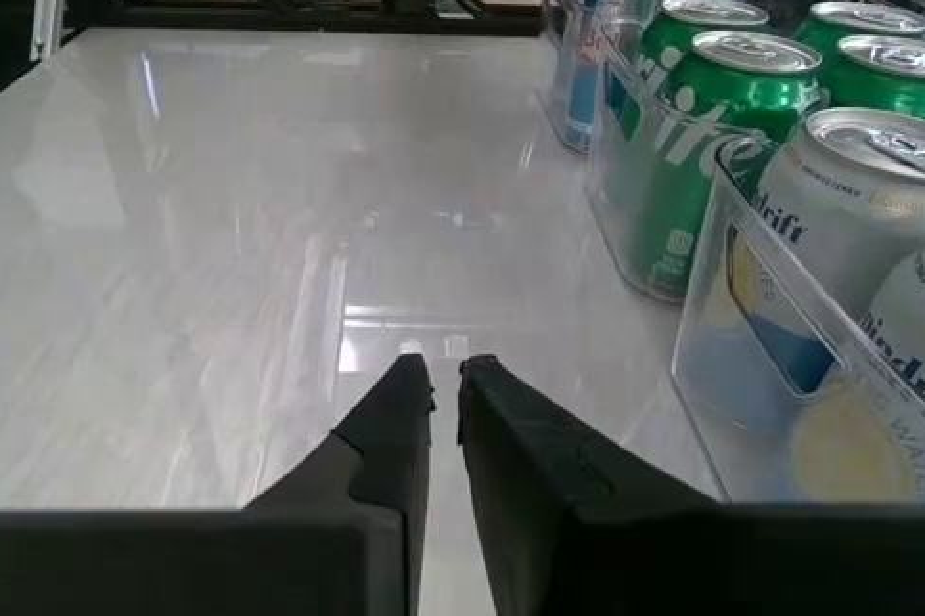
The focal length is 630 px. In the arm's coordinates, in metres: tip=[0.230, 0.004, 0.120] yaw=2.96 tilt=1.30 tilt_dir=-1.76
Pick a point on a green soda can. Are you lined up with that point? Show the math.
Green soda can: pixel (744, 83)
Where the gripper would land if it went straight down: below the picture
Error right in the picture ~ 0.146 m
Error up in the picture ~ 0.192 m
Picture right, in the arm's axes = (cos(yaw), sin(yaw)) = (cos(2.96), sin(2.96)) = (-0.984, 0.181)
Picture up, in the arm's axes = (-sin(yaw), cos(yaw)) = (-0.181, -0.984)
Move = error right * picture right + error up * picture up = 0.146 * (-0.984, 0.181) + 0.192 * (-0.181, -0.984) = (-0.178, -0.163) m
Target = tip + move = (0.230, 0.004) + (-0.178, -0.163) = (0.052, -0.159) m
Length of the move = sqrt((-0.178)**2 + (-0.163)**2) = 0.241 m
Lined up (within 0.02 m)? 0.241 >= 0.02, so no
